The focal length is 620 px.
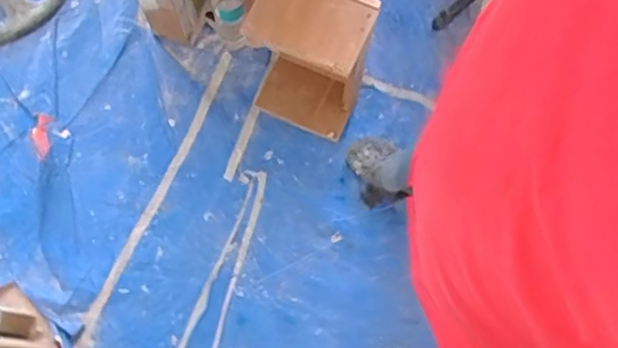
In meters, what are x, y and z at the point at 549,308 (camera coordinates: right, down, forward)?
(0.116, 0.065, 0.301)

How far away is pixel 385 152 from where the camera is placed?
1.471m

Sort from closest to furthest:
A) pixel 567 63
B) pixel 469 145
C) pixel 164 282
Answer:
pixel 567 63 < pixel 469 145 < pixel 164 282

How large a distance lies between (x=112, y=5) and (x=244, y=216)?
2.174 ft

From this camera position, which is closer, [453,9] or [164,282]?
[164,282]

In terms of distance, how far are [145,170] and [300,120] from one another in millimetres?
403

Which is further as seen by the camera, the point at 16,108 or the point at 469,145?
the point at 16,108

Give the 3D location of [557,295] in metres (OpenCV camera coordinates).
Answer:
(0.116, 0.056, 0.290)

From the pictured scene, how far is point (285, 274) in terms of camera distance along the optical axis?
4.684 ft

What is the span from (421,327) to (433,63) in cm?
66.4

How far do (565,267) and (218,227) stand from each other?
1.233 meters

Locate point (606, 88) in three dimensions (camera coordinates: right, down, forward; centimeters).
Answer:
(11.5, -3.3, 24.2)

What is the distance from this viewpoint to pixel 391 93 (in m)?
1.581

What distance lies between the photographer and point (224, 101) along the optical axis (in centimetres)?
157.4

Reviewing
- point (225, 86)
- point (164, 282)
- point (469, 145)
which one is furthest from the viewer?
point (225, 86)

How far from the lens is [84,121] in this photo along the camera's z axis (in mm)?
1528

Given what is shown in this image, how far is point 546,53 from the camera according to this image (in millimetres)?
290

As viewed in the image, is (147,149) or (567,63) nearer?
(567,63)

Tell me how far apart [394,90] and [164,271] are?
71.9cm

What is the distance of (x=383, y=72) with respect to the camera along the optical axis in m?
1.569

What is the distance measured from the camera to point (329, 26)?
120.5 cm

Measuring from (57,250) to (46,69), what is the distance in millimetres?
461

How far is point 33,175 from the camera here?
1465 mm
